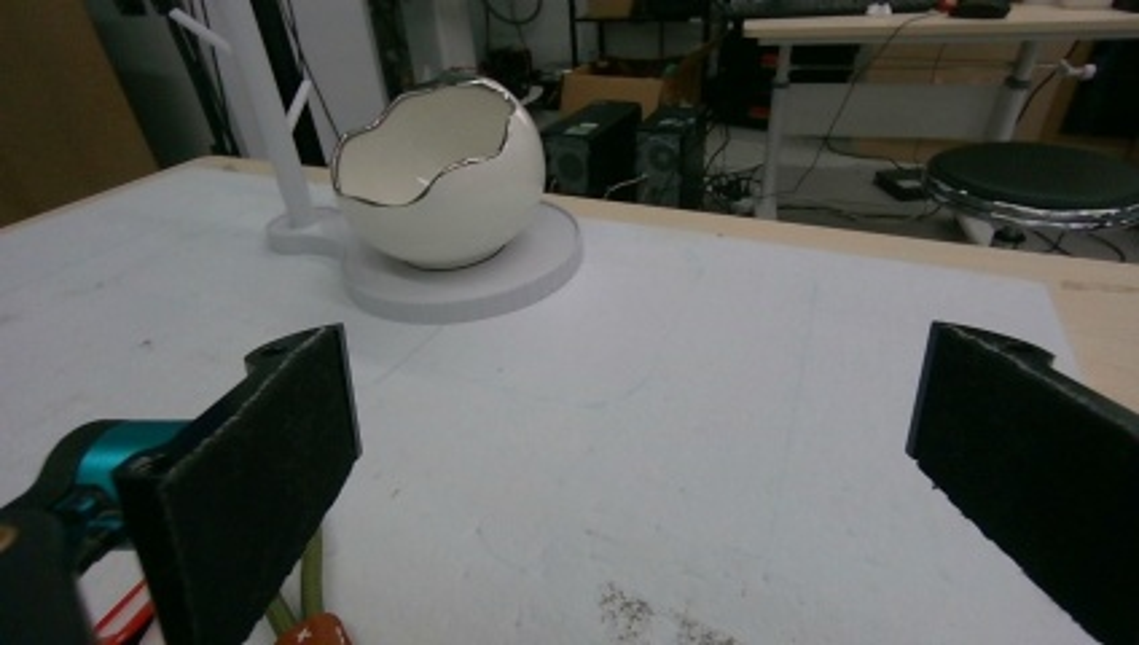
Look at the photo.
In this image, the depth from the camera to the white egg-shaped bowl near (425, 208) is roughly thirteen inches.
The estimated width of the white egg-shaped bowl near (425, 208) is five inches.
